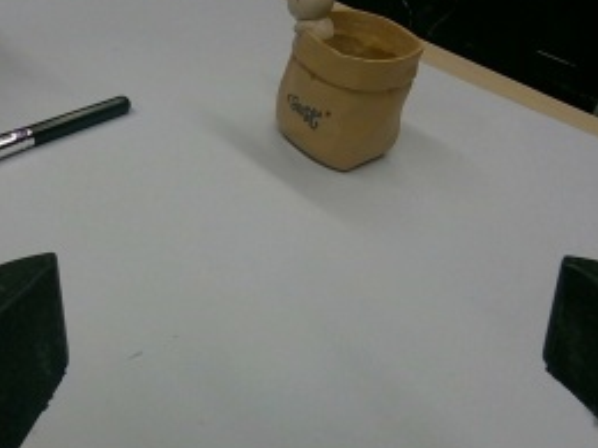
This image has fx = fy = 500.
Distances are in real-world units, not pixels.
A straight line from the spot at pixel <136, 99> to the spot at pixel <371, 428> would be 11 inches long.
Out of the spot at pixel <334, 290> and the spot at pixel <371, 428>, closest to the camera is the spot at pixel <371, 428>.
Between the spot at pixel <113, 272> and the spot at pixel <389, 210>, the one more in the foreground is the spot at pixel <113, 272>.
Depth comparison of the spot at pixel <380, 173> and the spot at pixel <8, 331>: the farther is the spot at pixel <380, 173>.
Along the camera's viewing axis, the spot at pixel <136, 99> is 14 inches out.
